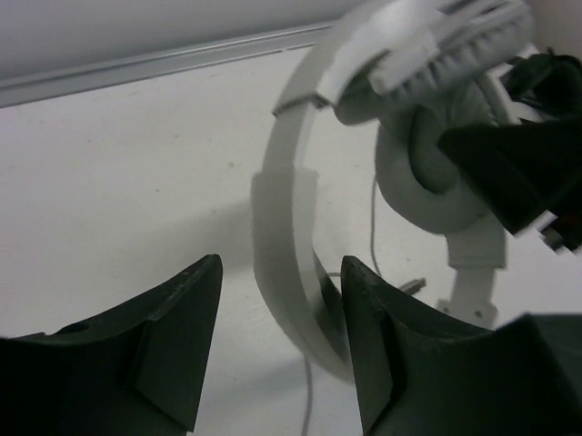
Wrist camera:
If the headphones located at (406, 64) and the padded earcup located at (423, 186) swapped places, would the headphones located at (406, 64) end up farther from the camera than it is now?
yes

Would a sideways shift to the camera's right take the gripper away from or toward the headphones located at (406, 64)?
toward

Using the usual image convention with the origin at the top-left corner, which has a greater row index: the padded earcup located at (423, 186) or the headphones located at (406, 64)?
the padded earcup

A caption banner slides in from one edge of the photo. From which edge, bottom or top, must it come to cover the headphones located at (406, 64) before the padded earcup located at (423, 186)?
top

